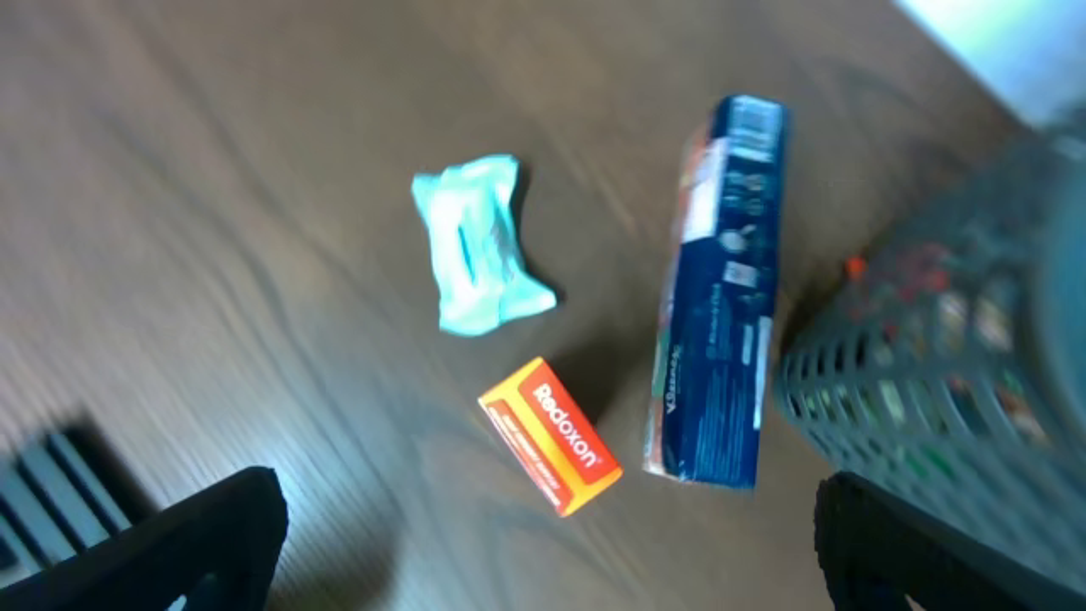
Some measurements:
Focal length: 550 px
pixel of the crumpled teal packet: [481, 246]
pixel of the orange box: [552, 437]
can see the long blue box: yep
